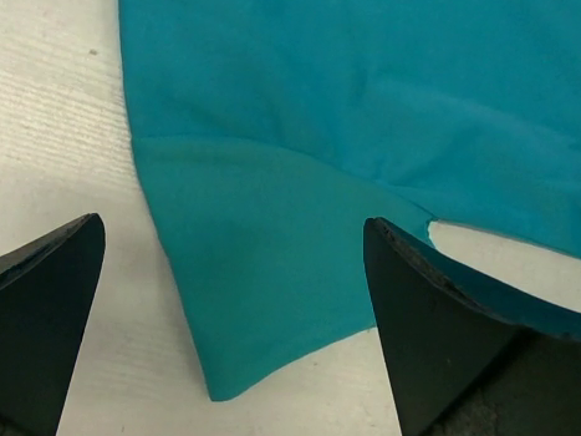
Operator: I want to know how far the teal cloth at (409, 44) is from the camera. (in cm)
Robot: 28.2 centimeters.
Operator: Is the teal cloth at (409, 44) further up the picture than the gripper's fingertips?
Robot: Yes.
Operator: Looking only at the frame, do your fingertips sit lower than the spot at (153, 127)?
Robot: Yes.
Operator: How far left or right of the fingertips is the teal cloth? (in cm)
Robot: 9.4 centimeters to the right.
